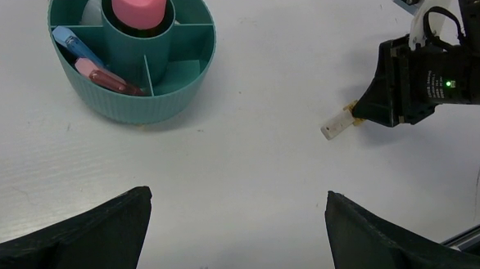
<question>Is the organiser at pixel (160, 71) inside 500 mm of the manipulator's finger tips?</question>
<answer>yes</answer>
